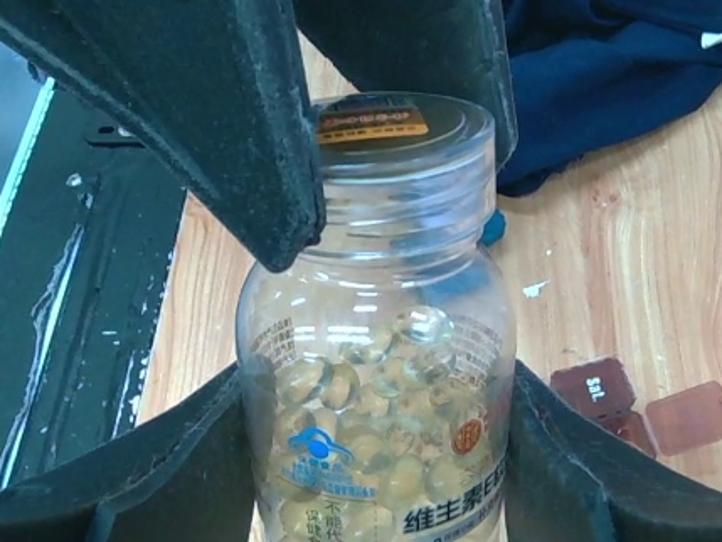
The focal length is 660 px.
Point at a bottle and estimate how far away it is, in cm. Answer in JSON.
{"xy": [376, 347], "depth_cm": 9.9}
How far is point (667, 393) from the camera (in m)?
0.36
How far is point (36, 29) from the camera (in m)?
0.09
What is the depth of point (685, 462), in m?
0.34
